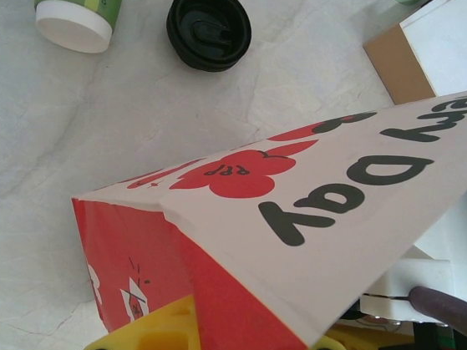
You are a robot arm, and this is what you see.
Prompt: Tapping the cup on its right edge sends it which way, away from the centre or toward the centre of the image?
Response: Away from the centre

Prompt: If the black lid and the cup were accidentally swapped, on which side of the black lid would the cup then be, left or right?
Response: Right

